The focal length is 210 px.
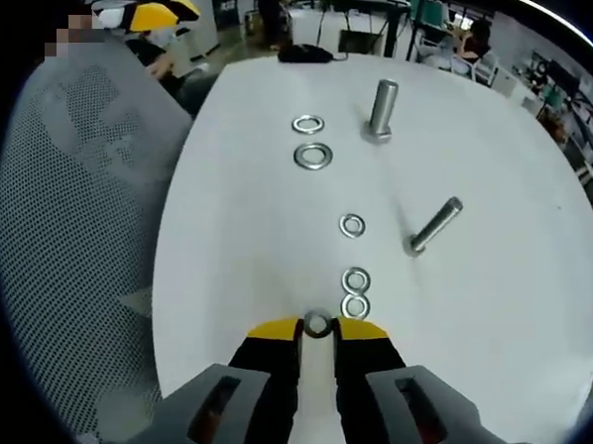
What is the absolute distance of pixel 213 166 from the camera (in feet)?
0.640

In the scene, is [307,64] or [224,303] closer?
[224,303]

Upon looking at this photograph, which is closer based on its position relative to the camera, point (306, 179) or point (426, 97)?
point (306, 179)

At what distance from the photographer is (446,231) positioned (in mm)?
145

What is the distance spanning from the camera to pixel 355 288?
0.428 ft

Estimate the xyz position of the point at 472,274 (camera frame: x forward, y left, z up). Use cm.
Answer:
(12.4, -14.4, -4.3)

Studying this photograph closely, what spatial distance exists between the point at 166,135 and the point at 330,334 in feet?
0.916

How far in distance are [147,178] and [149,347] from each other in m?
0.179

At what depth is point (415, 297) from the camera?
0.403ft

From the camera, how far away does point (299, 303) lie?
0.422 ft

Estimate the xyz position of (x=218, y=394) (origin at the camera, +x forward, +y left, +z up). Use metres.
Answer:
(0.047, 0.026, -0.055)

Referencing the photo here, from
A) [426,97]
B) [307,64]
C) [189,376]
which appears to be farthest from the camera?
[307,64]

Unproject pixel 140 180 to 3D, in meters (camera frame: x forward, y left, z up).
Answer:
(0.180, 0.172, 0.045)

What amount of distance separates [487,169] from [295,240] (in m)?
0.260

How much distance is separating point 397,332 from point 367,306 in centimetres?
2.8

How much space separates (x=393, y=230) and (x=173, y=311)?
0.592ft

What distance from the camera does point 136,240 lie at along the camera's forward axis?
0.166m

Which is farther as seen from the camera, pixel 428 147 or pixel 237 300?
pixel 428 147

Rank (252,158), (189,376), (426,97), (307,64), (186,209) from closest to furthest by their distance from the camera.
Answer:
(189,376) → (186,209) → (252,158) → (426,97) → (307,64)

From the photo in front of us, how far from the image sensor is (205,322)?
12.4 cm

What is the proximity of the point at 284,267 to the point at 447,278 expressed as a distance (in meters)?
0.125

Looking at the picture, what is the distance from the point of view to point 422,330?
0.111 meters

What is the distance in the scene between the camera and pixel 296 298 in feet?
0.428
